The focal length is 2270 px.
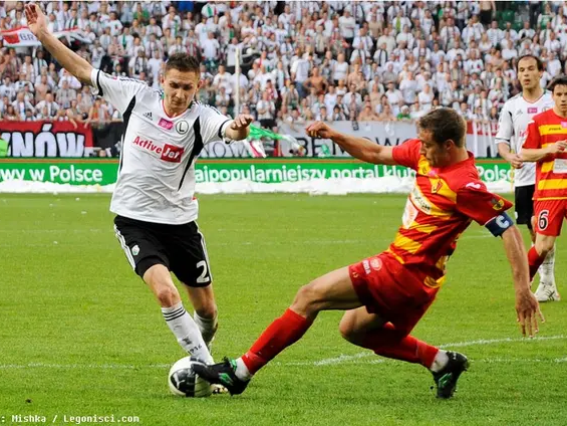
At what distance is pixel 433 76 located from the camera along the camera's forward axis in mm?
72971

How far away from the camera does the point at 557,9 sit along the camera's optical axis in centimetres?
7638

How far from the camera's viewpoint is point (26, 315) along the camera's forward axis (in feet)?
68.1

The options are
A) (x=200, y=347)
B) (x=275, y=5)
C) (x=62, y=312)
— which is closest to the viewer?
(x=200, y=347)

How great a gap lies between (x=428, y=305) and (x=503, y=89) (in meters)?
58.2

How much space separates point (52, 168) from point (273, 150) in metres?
6.35

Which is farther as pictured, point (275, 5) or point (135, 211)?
point (275, 5)

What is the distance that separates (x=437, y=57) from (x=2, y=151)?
52.9 ft

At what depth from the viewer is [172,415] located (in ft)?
41.0

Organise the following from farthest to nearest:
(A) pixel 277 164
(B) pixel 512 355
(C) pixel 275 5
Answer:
(C) pixel 275 5 > (A) pixel 277 164 > (B) pixel 512 355

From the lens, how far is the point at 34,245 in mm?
34337

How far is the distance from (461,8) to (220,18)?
8209mm

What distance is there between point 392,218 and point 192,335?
3144 cm

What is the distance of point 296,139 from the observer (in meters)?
64.9

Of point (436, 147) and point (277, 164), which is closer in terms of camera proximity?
point (436, 147)

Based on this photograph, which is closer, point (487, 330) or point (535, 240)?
point (487, 330)

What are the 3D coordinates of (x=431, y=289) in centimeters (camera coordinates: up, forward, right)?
(-45, 1328, 86)

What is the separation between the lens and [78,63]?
15.8 meters

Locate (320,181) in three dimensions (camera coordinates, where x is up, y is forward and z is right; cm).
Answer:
(88, 6296, 103)

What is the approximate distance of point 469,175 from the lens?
13.0 meters

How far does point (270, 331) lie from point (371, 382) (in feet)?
5.16

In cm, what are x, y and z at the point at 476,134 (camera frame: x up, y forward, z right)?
(221, 6375, 541)

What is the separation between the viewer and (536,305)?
12.8 meters
